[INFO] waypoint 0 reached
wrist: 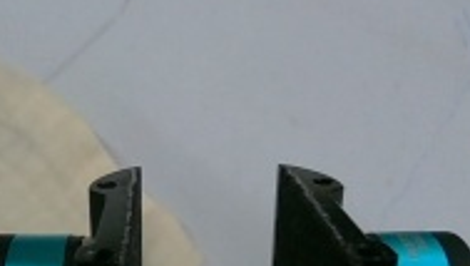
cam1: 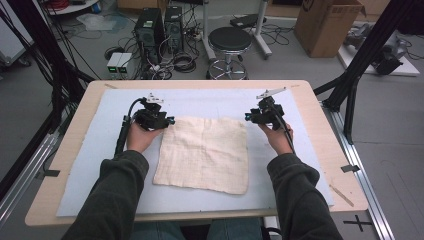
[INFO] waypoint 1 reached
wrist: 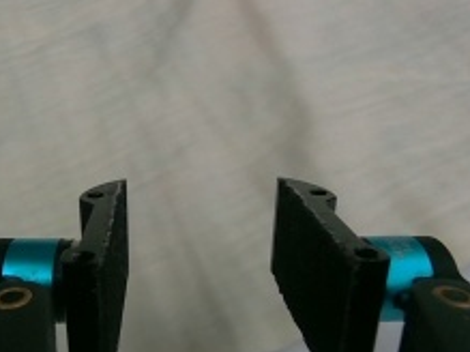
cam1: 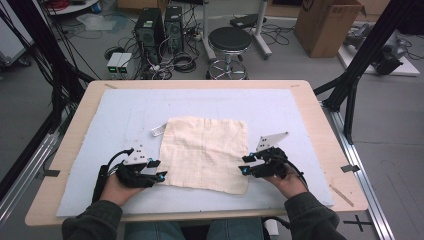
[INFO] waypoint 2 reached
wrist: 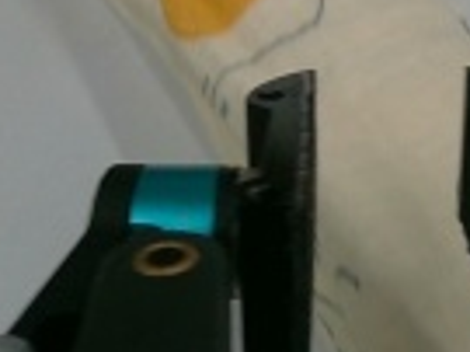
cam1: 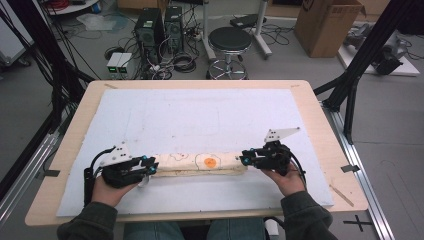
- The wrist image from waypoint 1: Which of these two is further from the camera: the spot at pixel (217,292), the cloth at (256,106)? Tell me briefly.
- The more distant is the cloth at (256,106).
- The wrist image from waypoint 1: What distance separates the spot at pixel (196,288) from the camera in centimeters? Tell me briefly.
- Its depth is about 14.0 cm.
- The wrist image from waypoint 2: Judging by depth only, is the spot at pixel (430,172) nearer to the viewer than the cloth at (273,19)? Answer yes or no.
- yes
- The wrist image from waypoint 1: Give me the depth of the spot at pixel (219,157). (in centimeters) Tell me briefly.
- It's roughly 16.5 cm from the lens.
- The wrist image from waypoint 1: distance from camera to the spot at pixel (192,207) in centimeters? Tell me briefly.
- About 15.5 cm.
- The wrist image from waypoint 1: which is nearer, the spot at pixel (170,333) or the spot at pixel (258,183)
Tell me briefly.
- The spot at pixel (170,333) is nearer.
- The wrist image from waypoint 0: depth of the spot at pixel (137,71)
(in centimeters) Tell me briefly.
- The spot at pixel (137,71) sits about 20.9 cm away.
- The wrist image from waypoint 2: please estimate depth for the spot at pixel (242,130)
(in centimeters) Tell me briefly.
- Depth: 18.9 cm.
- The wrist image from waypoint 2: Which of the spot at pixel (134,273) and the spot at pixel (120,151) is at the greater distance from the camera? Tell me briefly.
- That would be the spot at pixel (120,151).
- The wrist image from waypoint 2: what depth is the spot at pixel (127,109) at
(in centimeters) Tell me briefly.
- Depth: 22.7 cm.
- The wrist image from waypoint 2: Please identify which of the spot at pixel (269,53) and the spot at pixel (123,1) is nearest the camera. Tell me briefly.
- I'd say the spot at pixel (269,53).
